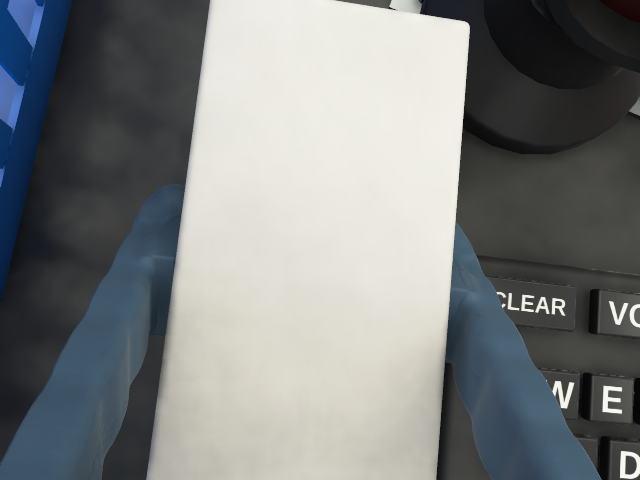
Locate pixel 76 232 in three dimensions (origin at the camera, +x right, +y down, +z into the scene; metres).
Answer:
(-0.102, -0.003, 0.225)

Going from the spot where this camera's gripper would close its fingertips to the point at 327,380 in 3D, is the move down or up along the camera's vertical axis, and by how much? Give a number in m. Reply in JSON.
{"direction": "down", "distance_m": 0.031}

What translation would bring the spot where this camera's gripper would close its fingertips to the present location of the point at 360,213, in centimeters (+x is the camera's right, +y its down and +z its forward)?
(1.5, -1.0, -4.1)

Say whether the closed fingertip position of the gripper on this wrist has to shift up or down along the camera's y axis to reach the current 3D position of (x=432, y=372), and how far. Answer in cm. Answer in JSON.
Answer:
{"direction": "down", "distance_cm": 3.0}

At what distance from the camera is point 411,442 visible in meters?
0.131

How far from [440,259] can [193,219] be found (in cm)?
6.3

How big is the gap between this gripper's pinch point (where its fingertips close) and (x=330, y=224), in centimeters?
4.3

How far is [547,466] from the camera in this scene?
95mm

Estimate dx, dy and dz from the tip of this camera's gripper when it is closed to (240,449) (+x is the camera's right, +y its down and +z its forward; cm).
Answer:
(-1.4, 4.7, -5.0)

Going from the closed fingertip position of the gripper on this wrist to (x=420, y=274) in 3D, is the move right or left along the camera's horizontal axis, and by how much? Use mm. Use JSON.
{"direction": "right", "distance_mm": 30}

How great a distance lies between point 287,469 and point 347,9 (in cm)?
11.7

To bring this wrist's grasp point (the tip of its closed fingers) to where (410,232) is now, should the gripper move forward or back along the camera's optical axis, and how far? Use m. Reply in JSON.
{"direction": "back", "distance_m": 0.040}

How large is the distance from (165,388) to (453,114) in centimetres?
10.0

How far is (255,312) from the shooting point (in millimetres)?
130

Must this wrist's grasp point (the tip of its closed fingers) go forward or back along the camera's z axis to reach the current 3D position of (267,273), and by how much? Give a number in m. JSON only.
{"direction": "back", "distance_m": 0.045}

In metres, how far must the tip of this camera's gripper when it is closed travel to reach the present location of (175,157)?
0.090

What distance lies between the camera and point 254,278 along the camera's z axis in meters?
0.131

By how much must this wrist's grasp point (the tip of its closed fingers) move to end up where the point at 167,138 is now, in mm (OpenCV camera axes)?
(-62, -47, 57)

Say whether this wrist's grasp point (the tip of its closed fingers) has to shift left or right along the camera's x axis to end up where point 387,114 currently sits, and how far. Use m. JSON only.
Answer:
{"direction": "right", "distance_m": 0.022}

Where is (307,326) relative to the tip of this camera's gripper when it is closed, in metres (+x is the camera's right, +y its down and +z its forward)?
(0.001, 0.018, -0.045)
